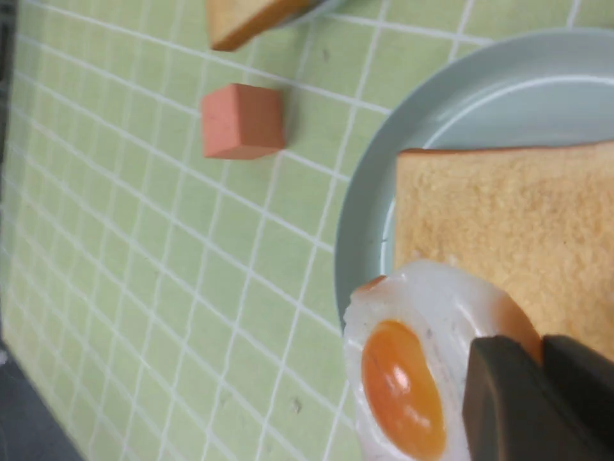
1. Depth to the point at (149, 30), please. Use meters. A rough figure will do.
Close to 0.46 m.
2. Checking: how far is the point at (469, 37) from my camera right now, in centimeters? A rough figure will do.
Roughly 27 cm from the viewpoint.
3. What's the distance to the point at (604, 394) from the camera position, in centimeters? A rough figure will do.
I'd say 9 cm.
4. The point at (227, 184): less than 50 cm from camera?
yep
